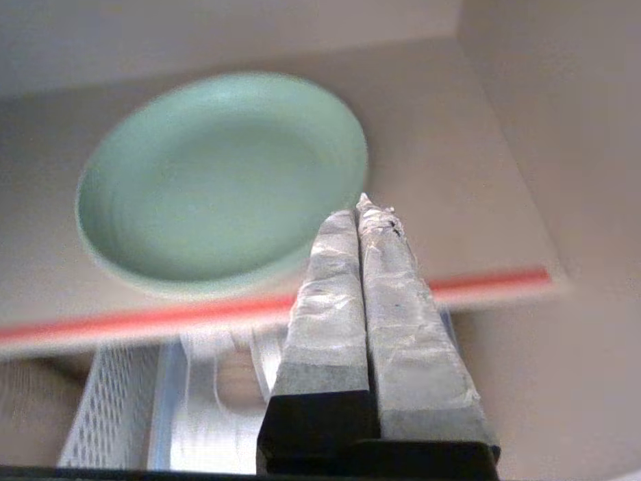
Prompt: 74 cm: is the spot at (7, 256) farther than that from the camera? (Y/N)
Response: N.

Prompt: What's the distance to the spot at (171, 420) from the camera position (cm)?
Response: Looks like 44.4 cm.

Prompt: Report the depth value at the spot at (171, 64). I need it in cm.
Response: That's 41.9 cm.

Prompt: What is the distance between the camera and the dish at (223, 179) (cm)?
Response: Looks like 33.9 cm.

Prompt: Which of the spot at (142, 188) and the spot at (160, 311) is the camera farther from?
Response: The spot at (142, 188) lies farther out.

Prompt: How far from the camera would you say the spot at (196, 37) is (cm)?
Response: 40.2 cm or so.

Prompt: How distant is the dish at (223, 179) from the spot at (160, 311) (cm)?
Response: My estimate is 11.3 cm.

